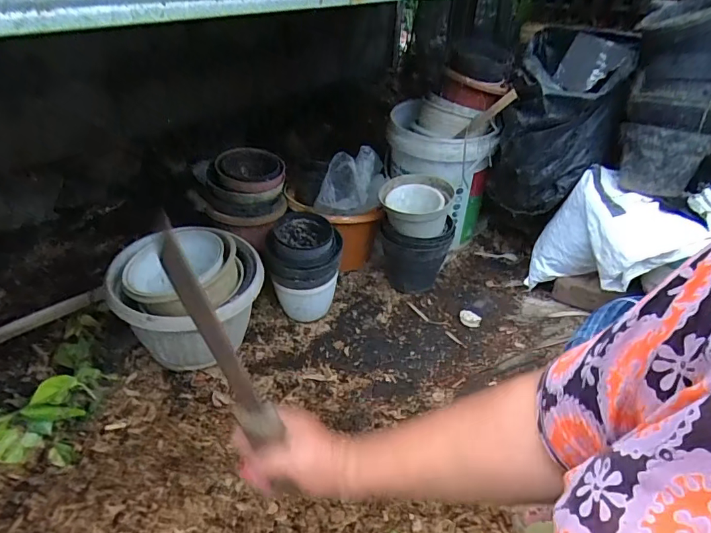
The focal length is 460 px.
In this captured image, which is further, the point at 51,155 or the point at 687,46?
the point at 51,155

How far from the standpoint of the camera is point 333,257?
3.259ft

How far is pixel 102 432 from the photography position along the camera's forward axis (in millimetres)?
798

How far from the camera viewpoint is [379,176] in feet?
3.924

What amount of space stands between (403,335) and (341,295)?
198 mm

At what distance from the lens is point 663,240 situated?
902 mm

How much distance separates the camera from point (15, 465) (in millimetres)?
742

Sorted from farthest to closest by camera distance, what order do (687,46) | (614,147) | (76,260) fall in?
(76,260), (614,147), (687,46)

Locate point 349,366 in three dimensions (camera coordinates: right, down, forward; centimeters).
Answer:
(-1.2, 22.0, 100.2)

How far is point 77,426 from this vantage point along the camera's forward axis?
80.3 cm

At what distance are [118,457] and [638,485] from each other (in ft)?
2.482

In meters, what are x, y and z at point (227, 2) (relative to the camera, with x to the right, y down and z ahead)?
(-0.111, -0.229, 0.400)

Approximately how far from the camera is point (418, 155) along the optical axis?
3.728ft

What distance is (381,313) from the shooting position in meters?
1.131

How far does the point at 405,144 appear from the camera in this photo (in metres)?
1.130

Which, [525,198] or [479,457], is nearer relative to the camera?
[479,457]

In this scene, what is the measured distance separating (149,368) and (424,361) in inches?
22.99

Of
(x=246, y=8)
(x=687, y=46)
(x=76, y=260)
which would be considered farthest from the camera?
(x=76, y=260)

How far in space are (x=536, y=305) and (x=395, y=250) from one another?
1.340 ft

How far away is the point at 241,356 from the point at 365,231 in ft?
1.392

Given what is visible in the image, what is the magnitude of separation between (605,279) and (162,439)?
92.8 cm

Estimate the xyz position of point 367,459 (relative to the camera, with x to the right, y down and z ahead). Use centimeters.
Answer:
(1.2, 18.0, 42.5)

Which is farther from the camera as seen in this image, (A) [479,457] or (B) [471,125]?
(B) [471,125]
